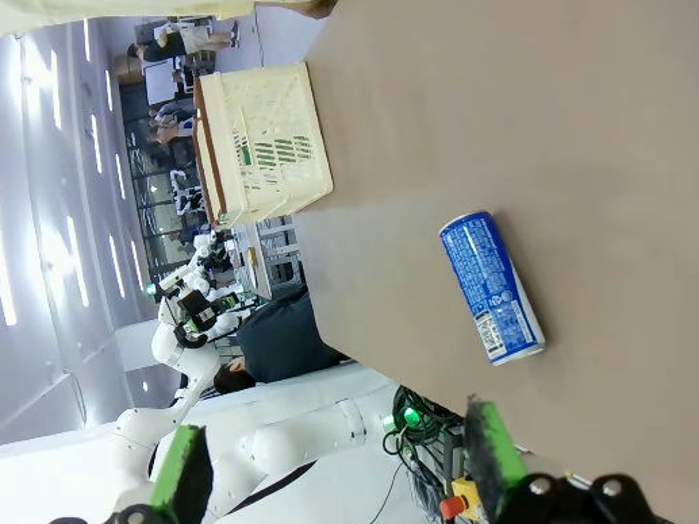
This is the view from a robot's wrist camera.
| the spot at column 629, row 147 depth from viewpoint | 1 foot |
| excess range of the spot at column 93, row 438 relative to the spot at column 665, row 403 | 5 feet |
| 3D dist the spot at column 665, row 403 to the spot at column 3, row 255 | 12 feet |
